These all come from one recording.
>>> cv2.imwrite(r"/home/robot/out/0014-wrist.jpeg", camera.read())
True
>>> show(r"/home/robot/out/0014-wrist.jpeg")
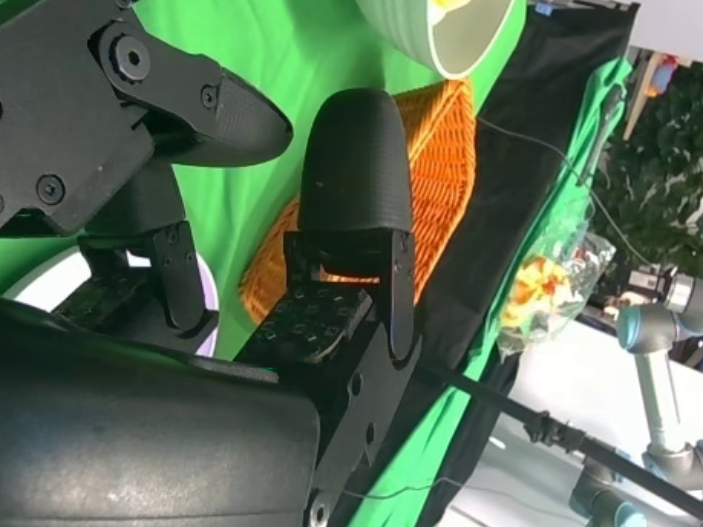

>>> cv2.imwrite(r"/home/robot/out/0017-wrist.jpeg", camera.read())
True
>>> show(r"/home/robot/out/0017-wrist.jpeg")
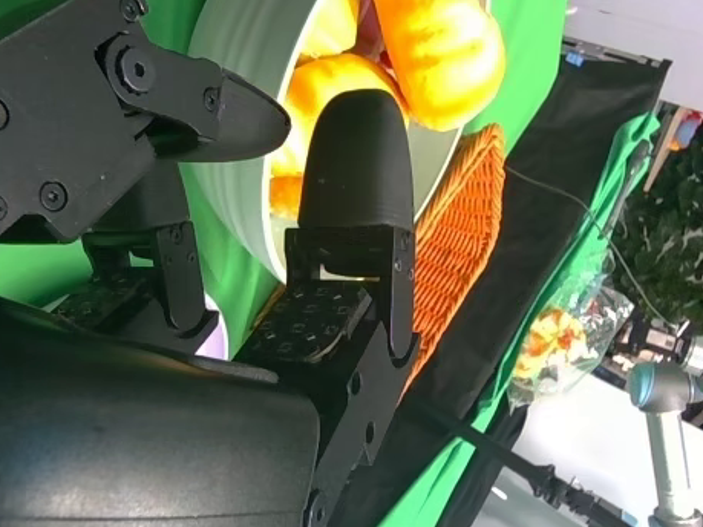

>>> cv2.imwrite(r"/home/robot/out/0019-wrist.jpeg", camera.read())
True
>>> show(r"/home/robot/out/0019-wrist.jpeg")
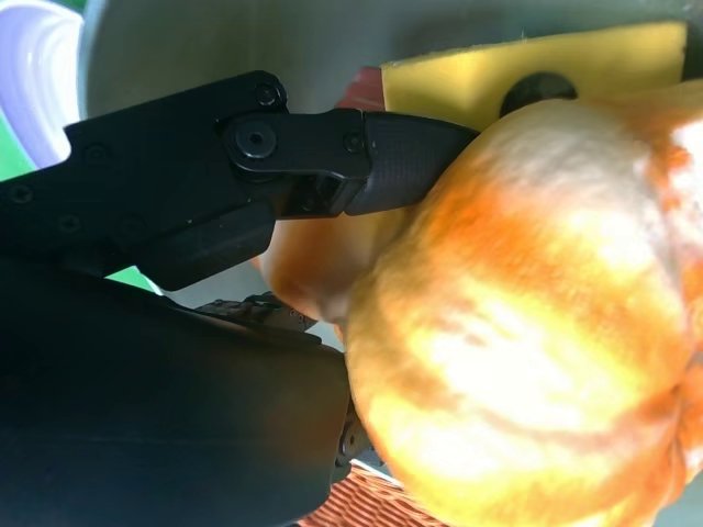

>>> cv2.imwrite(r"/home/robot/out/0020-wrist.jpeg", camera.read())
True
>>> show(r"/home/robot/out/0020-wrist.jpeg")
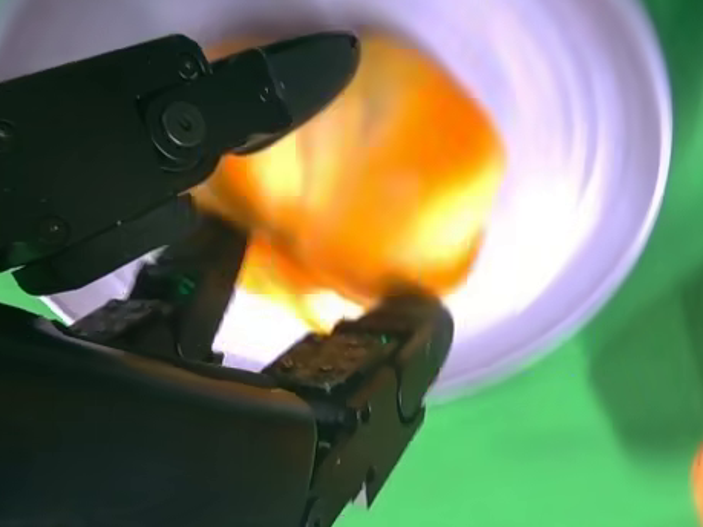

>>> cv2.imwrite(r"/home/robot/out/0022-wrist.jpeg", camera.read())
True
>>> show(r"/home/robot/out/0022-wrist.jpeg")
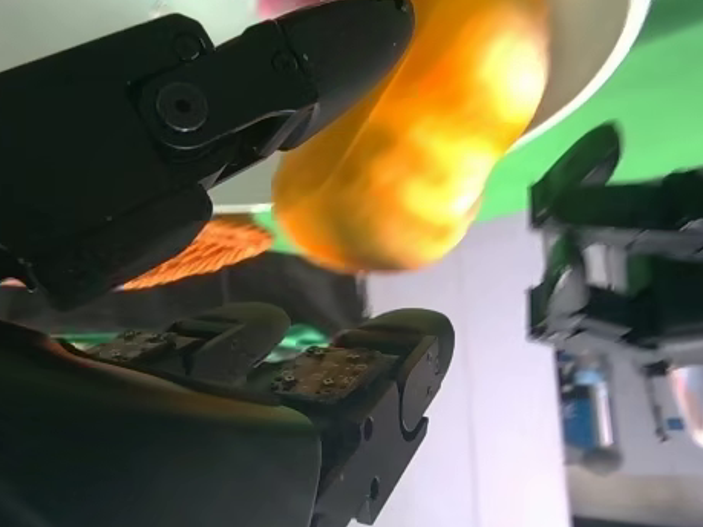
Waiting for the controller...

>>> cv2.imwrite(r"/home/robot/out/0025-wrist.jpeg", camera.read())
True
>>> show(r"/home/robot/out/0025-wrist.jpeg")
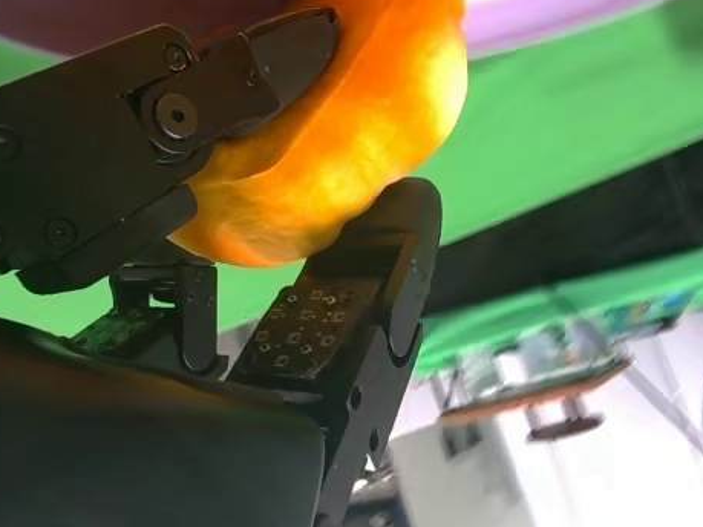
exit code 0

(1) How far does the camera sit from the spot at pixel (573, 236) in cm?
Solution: 66.9 cm.
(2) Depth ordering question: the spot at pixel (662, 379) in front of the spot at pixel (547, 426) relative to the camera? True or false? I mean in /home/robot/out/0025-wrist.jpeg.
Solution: False.
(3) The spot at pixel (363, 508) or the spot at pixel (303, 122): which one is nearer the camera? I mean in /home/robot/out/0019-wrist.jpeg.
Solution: The spot at pixel (303, 122).
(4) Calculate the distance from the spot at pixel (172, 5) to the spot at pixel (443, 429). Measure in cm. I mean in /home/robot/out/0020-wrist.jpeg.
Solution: 21.8 cm.
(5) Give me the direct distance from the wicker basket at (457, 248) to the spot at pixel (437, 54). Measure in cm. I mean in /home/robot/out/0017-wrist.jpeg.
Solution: 33.3 cm.
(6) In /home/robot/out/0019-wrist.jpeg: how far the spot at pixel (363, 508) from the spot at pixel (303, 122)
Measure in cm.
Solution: 32.5 cm.
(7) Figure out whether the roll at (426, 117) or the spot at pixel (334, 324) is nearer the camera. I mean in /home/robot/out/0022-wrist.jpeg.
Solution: The roll at (426, 117).
